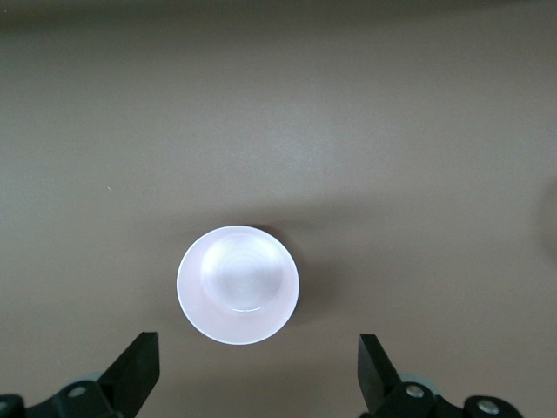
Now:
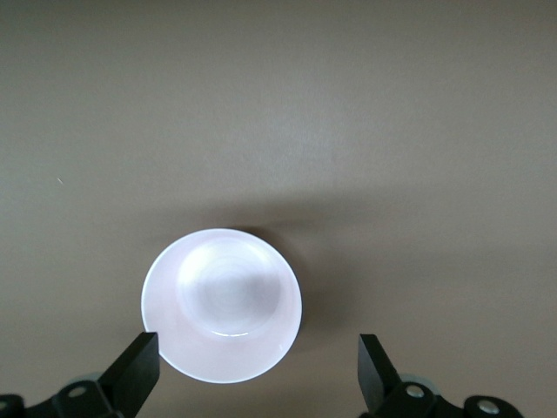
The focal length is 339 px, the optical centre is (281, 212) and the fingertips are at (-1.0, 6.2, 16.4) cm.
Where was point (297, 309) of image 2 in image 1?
[296, 290]
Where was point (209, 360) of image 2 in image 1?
[226, 329]
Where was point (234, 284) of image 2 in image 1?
[246, 270]
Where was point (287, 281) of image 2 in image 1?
[288, 268]
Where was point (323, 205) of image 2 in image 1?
[317, 208]
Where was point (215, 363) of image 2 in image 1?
[231, 330]
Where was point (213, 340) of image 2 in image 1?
[229, 315]
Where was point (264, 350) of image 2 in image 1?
[268, 321]
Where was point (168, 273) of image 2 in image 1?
[194, 262]
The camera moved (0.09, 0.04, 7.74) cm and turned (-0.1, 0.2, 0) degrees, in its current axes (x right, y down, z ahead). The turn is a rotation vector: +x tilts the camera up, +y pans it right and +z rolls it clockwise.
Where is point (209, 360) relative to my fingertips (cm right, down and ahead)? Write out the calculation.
Same point in image 1: (226, 329)
Lens distortion: small
With the camera's turn undone = (226, 329) rotated by (0.1, -0.2, 0) degrees = (225, 328)
Shift in y = 328 - 360 = -32 px
Pixels from centre = 328 - 212 = 116 px
Depth = (focal length * move down - pixels from centre * move ahead) / shift = (339 * 0.04 - 116 * 7.74) / (-32) = (13.56 - 897.84) / (-32) = -884.28 / (-32) = 27.6 cm
Right of the camera ≈ -5.9 cm
Down from the camera ≈ 12.2 cm
Offset = (right, down, depth) - fingertips = (-5.9, 12.2, 27.6) - (-1.0, 6.2, 16.4) = (-4.9, 6.0, 11.2) cm
Between the fingers? no
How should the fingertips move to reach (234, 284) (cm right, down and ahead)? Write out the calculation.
Same point in image 1: (246, 270)
Lens distortion: small
With the camera's turn undone = (246, 270) rotated by (0.1, -0.2, 0) degrees = (245, 269)
Shift in y = 269 - 284 = -15 px
Pixels from centre = 269 - 212 = 57 px
Depth = (focal length * move down - pixels from centre * move ahead) / shift = (339 * 0.04 - 57 * 7.74) / (-15) = (13.56 - 441.18) / (-15) = -427.62 / (-15) = 28.5 cm
Right of the camera = (x - centre x) * depth / focal length = (234 - 281) * 28.5 / 339 = -4.0 cm
Down from the camera = (y - centre y) * depth / focal length = (284 - 212) * 28.5 / 339 = 6.1 cm
Offset = (right, down, depth) - fingertips = (-4.0, 6.1, 28.5) - (-1.0, 6.2, 16.4) = (-3.0, -0.1, 12.1) cm
Between the fingers? no
